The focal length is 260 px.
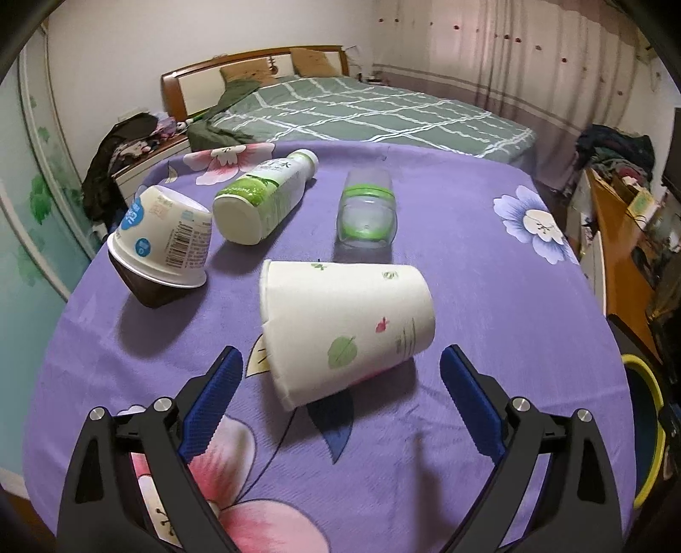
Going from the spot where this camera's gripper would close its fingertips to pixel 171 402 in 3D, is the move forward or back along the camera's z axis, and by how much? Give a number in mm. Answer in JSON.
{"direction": "back", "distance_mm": 64}

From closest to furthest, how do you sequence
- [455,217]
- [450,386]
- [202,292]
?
[450,386]
[202,292]
[455,217]

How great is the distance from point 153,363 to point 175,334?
0.030 m

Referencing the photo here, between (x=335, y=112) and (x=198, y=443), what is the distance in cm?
146.9

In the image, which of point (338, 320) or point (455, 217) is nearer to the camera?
point (338, 320)

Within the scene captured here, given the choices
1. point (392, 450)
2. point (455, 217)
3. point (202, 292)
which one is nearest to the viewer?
point (392, 450)

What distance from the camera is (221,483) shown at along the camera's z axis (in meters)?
0.105

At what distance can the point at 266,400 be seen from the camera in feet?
0.466

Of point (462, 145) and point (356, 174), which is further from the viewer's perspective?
point (462, 145)

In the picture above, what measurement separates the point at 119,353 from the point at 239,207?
0.532 ft

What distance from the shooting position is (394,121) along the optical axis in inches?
42.36

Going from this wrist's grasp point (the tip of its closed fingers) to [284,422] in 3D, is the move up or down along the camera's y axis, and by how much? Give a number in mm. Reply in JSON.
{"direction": "down", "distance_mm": 48}

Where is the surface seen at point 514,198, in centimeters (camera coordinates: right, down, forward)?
(23.4, -10.9, 27.8)

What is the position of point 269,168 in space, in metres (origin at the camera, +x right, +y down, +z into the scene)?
(-0.065, -0.108, 0.230)

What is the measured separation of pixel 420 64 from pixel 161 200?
10.715 ft

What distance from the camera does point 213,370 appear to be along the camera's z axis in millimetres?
90

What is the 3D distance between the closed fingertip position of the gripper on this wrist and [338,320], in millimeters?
20

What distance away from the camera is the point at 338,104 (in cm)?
135.6

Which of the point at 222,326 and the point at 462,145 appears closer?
the point at 222,326

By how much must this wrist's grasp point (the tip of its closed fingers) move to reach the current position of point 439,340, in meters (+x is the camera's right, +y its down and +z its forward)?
(0.070, 0.006, 0.036)

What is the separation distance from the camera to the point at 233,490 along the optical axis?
0.103 metres

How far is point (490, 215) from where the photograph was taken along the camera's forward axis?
260 millimetres

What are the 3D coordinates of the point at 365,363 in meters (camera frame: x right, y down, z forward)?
(0.014, 0.040, 0.122)

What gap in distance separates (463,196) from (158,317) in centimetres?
34.5

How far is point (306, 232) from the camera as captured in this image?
0.794 feet

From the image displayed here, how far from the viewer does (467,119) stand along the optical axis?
1215 mm

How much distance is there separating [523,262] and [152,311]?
34.9 centimetres
